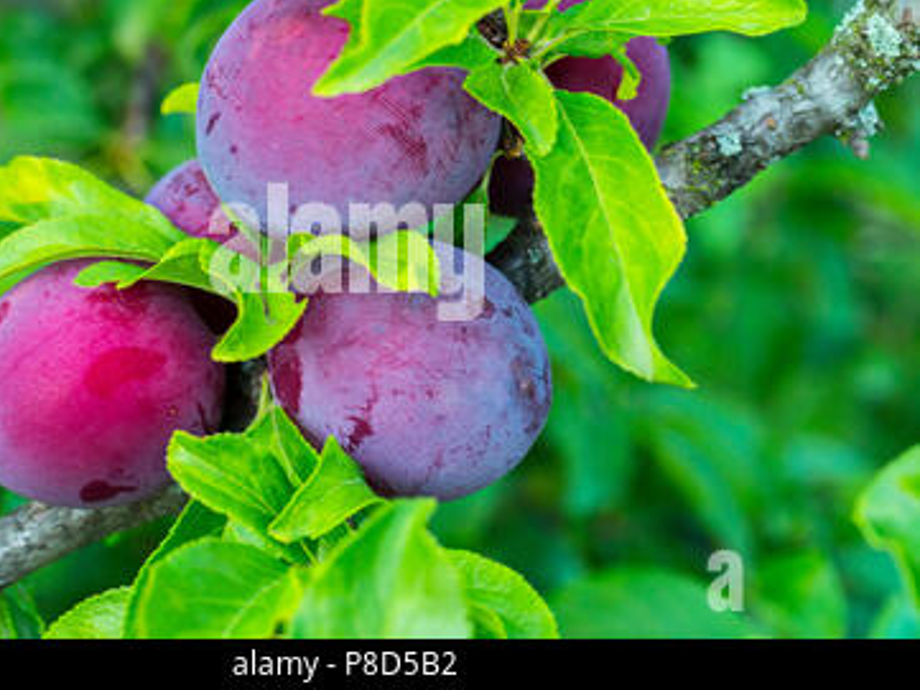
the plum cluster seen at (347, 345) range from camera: 27 centimetres.
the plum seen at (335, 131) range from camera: 27 centimetres.
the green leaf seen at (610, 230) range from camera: 26 centimetres.
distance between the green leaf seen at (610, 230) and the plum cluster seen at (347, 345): 5 centimetres.
